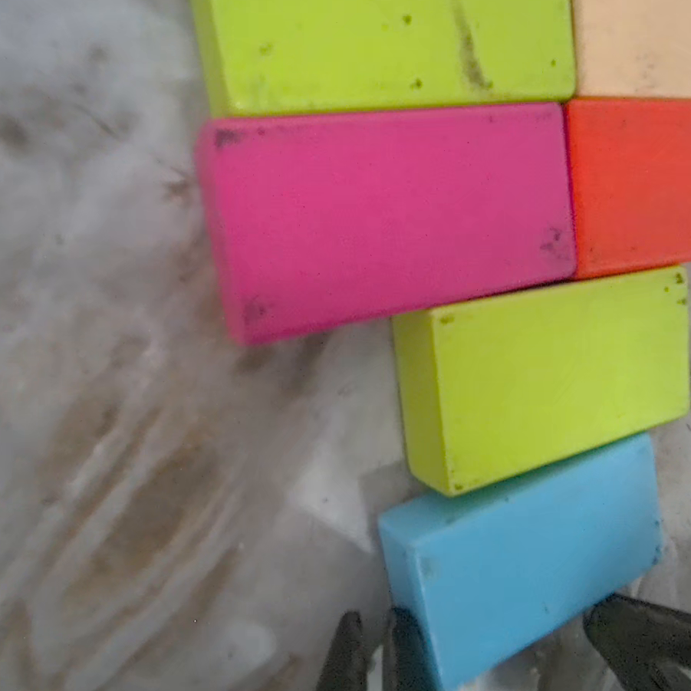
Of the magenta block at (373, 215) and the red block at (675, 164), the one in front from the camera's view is the magenta block.
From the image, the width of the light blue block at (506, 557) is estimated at 0.03 metres.
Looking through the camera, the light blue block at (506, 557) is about 0.09 metres away.
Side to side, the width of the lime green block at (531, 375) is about 0.03 metres.
